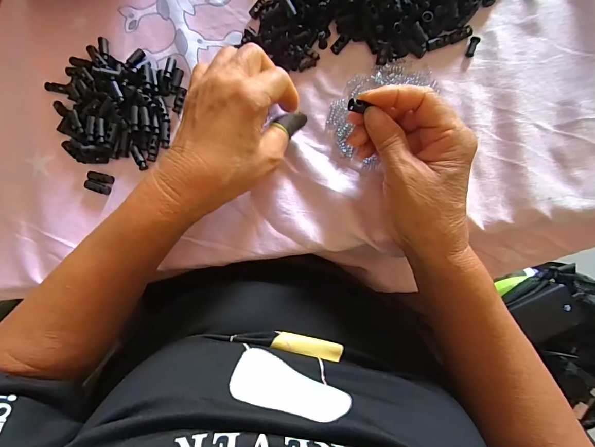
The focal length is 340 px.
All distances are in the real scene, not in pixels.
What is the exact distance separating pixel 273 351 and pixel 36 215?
28.0 centimetres

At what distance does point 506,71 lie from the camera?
0.292 metres

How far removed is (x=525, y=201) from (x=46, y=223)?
1.451 feet

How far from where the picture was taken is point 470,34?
297 mm

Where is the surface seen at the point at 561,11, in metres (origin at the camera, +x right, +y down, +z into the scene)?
(0.225, -0.181, 0.289)

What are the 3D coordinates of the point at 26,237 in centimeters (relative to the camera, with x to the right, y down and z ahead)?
(-27.2, 1.4, 34.0)

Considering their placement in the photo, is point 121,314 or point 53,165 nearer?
point 121,314

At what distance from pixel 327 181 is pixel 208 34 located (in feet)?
0.631

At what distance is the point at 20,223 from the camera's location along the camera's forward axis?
0.341m

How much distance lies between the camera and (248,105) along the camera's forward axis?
0.234 metres

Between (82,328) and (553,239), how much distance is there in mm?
424

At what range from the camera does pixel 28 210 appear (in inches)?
13.43

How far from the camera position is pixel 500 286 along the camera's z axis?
60.7cm

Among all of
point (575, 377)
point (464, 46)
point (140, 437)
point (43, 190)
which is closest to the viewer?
point (140, 437)

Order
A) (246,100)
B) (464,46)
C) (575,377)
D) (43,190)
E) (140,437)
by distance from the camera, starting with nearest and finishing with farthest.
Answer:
(140,437), (246,100), (464,46), (43,190), (575,377)

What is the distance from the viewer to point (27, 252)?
340 millimetres

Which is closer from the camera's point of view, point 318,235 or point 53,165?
point 318,235

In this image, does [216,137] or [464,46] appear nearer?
[216,137]

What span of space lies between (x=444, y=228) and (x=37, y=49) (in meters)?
0.431

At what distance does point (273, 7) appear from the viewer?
1.011 ft

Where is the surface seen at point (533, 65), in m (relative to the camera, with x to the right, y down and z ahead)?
(0.202, -0.136, 0.290)

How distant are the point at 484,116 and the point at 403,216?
0.132 m

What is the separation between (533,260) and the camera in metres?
0.369
